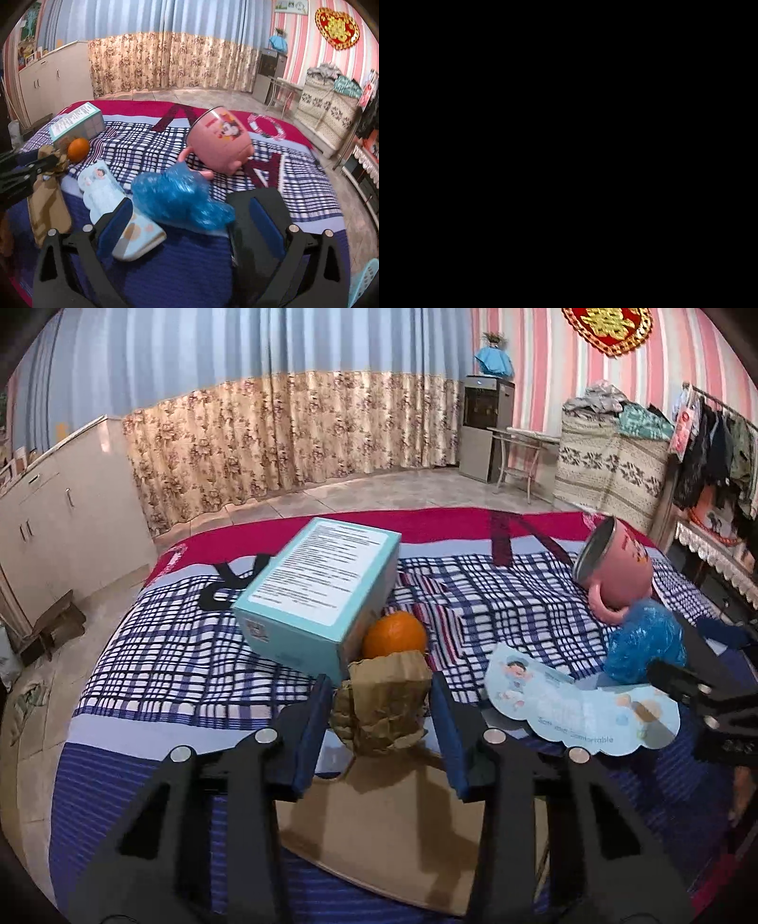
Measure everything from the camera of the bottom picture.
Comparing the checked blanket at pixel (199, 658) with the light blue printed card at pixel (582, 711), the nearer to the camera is the light blue printed card.
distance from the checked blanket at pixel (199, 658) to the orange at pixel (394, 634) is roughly 13.5 centimetres
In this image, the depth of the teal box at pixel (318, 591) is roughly 16.1 centimetres.
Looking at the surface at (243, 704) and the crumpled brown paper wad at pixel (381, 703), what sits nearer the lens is the crumpled brown paper wad at pixel (381, 703).
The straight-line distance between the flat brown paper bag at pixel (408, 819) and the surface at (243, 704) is 10.9 centimetres.
